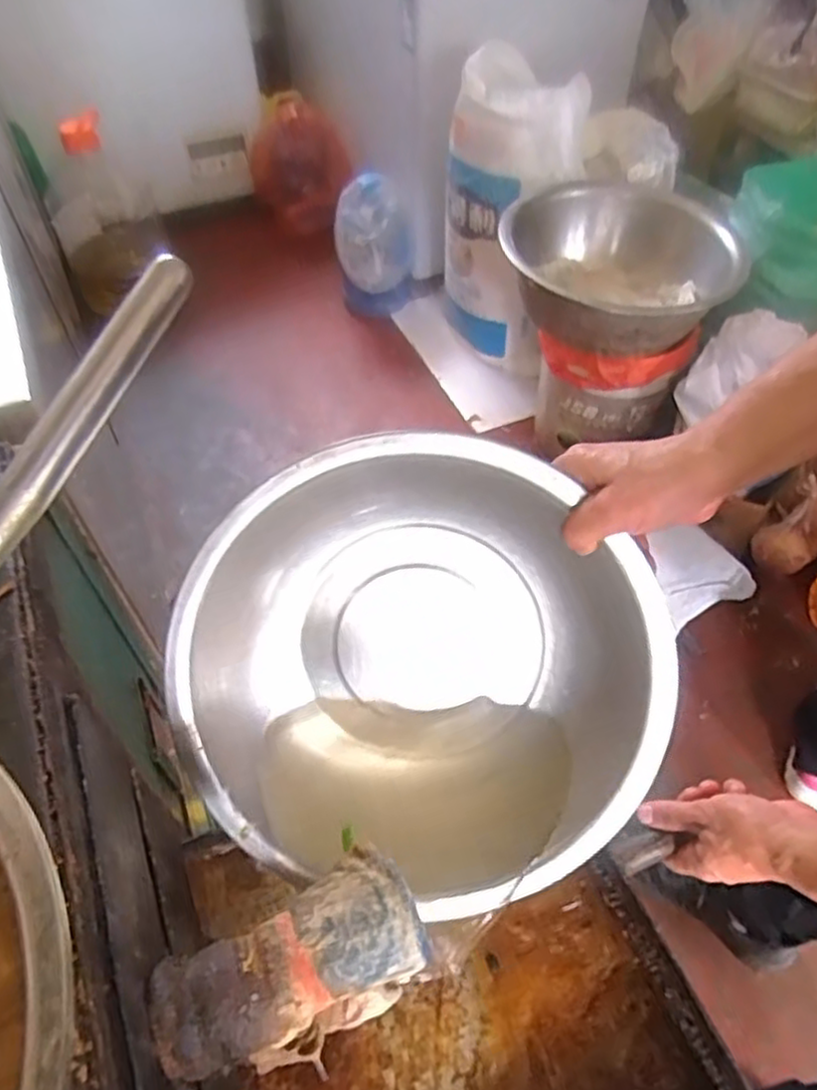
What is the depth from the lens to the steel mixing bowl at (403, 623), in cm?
53.1
